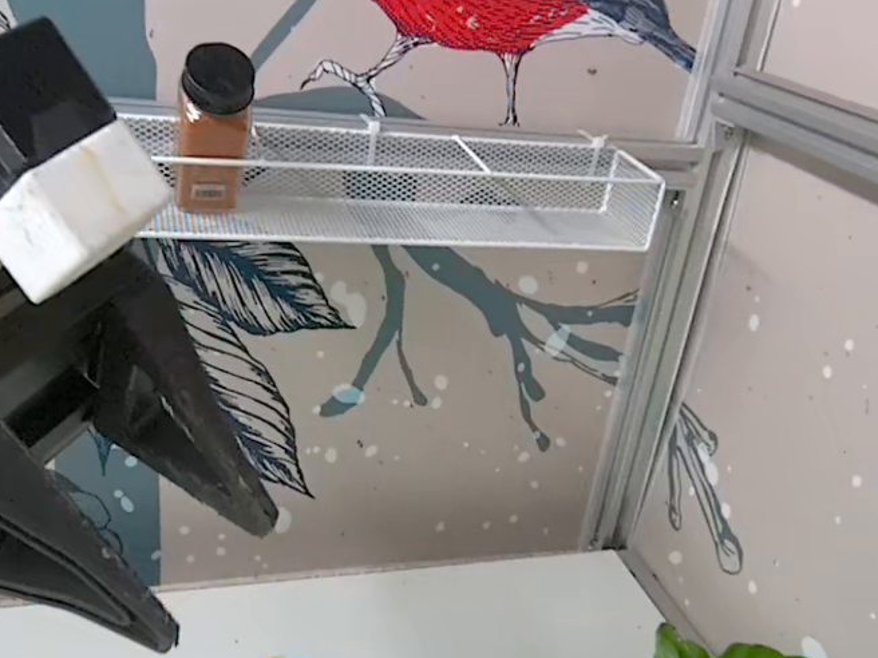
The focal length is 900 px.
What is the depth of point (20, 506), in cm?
24.1
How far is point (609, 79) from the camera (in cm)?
73.8
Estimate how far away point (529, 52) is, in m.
0.711
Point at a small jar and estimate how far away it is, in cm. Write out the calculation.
Location: (218, 84)
Opposite edges: (210, 212), (219, 43)
Span in the image = √((219 - 210)² + (212 - 43)²) = 169 px
Real span ≈ 10.5 cm
Distance = focal length · real span / span in the image = 900 · 10.5 / 169 = 55.9 cm
